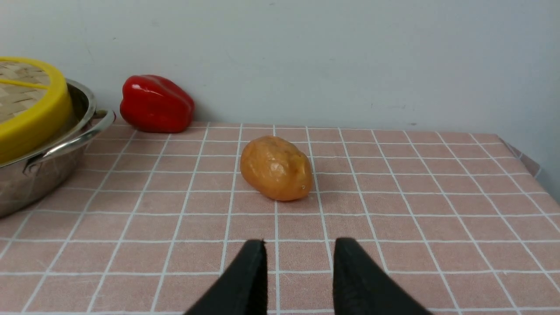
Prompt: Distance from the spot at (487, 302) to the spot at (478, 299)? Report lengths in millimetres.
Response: approximately 7 millimetres

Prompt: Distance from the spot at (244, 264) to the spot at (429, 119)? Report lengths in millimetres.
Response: approximately 551 millimetres

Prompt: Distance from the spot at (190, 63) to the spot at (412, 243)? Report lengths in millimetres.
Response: approximately 378 millimetres

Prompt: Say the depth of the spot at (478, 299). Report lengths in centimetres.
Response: approximately 32.5 centimetres

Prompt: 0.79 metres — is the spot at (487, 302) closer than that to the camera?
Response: yep

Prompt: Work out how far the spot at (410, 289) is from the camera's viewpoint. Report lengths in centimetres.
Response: approximately 33.0 centimetres

